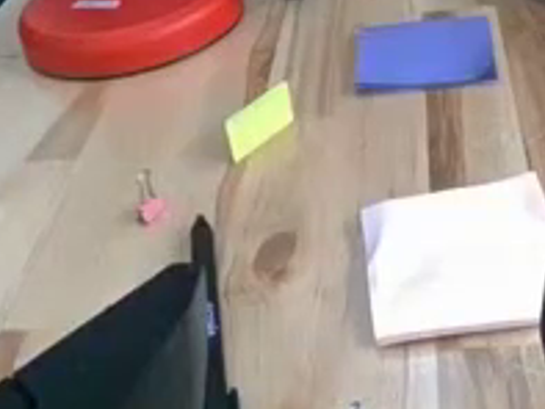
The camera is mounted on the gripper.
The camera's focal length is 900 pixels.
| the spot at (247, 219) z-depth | 41 cm |
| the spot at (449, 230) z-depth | 38 cm |
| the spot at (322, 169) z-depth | 43 cm |
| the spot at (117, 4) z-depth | 57 cm |
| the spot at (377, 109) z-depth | 46 cm |
